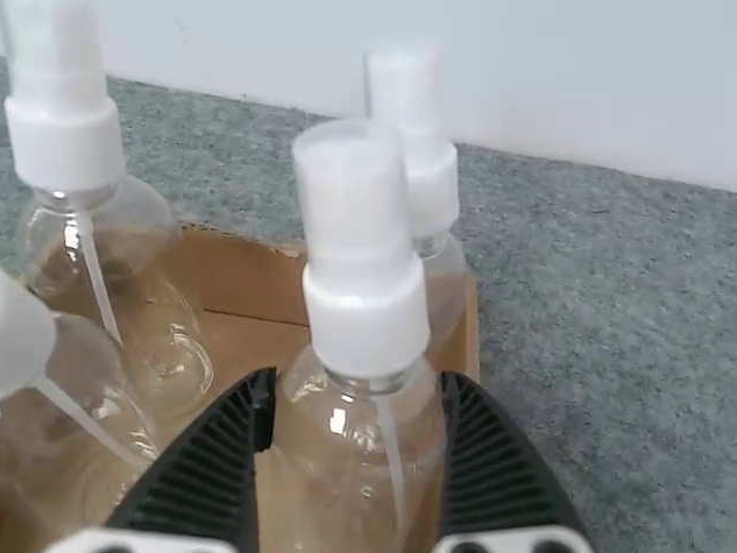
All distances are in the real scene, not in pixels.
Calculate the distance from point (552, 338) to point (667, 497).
0.086 m
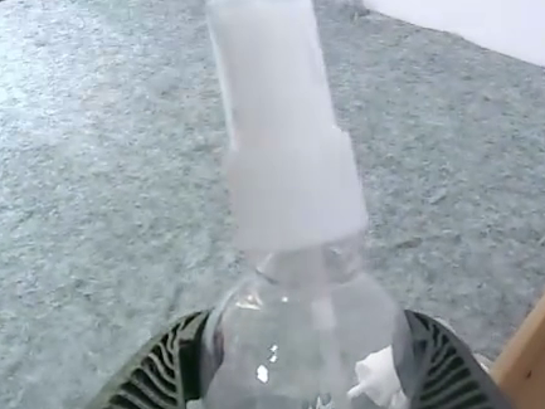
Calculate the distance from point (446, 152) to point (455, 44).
0.180 m
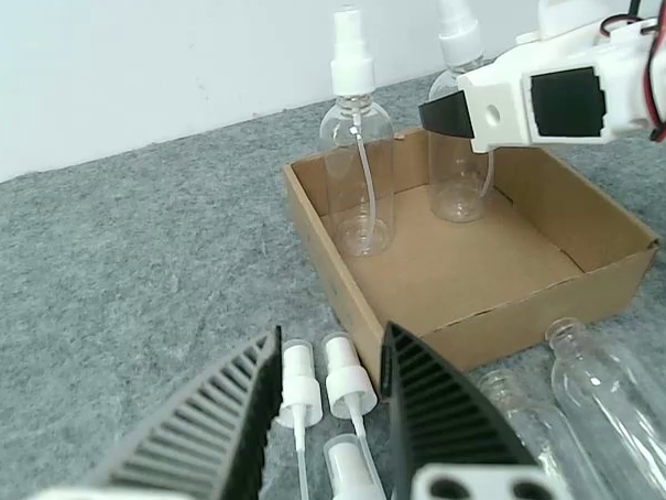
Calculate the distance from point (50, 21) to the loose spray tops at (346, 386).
0.330 m
